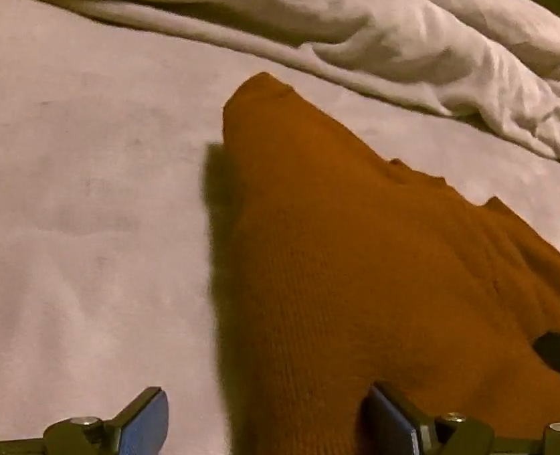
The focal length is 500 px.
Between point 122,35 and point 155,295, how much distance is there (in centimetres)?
29.0

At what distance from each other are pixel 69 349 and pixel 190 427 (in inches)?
2.12

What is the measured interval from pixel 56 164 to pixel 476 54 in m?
0.504

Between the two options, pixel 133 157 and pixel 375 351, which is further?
pixel 133 157

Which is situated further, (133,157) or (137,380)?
(133,157)

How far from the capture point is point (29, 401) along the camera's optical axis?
0.149 m

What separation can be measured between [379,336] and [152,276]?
0.343 feet

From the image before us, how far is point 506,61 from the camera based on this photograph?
592 millimetres

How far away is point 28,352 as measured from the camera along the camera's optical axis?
0.163 meters

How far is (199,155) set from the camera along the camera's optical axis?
0.986 feet

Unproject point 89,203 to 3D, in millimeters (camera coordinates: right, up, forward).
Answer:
(-93, 13, 235)

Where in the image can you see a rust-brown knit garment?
(383, 290)

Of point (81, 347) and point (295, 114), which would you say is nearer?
point (81, 347)

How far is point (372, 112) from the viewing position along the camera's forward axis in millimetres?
476

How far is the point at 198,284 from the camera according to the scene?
0.220 metres

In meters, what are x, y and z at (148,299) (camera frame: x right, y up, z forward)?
(-0.055, -0.030, 0.203)

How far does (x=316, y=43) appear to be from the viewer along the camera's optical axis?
1.600ft

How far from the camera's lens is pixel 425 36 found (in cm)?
52.1
